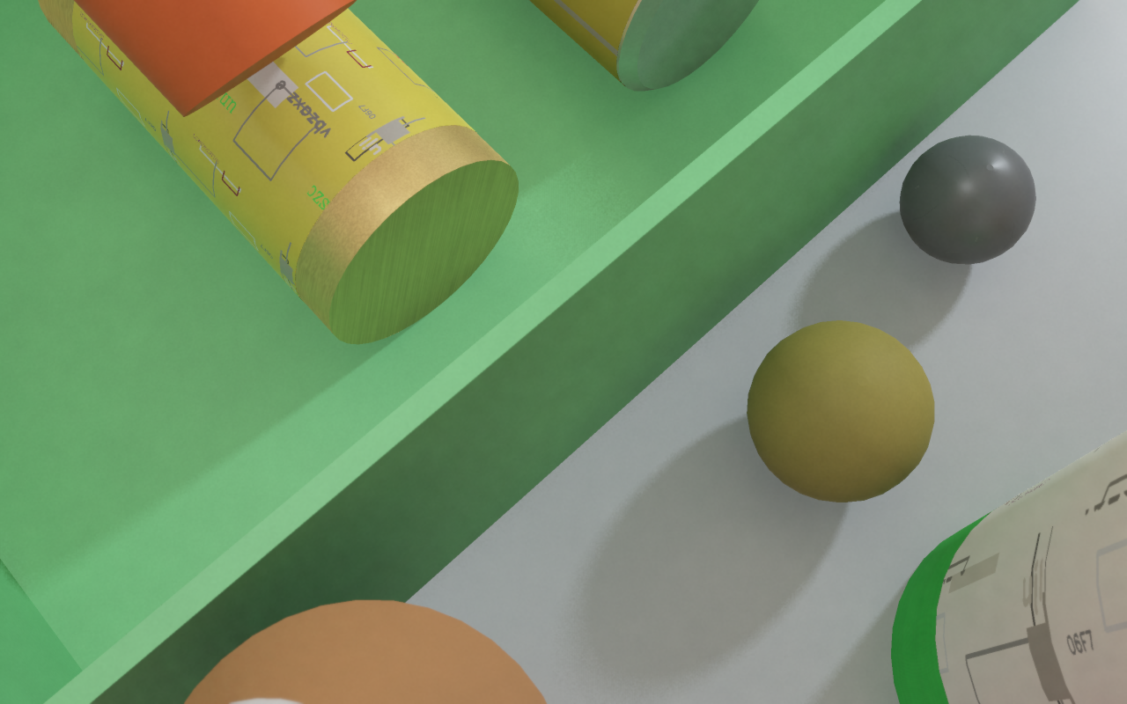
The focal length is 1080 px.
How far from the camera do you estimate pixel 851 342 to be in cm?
29.0

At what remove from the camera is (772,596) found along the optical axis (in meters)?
0.31

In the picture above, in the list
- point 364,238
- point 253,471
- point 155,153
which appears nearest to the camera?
point 364,238

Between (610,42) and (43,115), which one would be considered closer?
(610,42)

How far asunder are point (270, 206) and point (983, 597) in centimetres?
20.3

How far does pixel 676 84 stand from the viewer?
0.37 metres

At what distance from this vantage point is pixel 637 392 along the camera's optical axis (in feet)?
1.10

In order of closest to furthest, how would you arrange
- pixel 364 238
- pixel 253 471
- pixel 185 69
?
pixel 185 69 < pixel 364 238 < pixel 253 471

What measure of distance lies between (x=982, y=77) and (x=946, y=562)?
17.2 centimetres

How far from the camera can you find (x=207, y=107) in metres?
0.30

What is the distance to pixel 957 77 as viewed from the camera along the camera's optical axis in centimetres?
33.4

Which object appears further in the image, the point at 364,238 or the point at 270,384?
the point at 270,384

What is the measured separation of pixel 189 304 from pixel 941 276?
24.1 cm

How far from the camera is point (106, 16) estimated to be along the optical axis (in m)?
0.24

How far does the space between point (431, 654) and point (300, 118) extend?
17.3 centimetres

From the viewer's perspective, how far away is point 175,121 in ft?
1.00

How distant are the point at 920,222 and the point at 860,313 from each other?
0.113ft

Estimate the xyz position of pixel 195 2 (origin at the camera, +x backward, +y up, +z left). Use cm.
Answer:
(-23.7, 7.7, 8.0)

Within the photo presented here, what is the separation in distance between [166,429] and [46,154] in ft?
0.36

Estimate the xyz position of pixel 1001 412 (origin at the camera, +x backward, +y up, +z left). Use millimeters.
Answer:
(-334, -19, -135)

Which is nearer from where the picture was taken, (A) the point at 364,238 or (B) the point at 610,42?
(A) the point at 364,238

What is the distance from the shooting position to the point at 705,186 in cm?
22.8

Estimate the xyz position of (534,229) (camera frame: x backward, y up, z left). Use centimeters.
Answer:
(-35.3, 4.0, 1.0)
